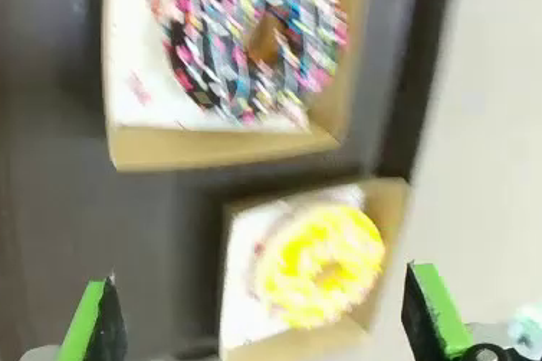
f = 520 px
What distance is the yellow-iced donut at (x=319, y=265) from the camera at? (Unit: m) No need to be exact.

Around 0.33 m

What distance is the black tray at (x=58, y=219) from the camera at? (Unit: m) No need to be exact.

Around 0.28 m

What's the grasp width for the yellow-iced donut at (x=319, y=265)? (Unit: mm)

Around 89 mm

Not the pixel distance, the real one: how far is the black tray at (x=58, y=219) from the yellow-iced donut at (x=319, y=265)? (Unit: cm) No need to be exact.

Around 17 cm

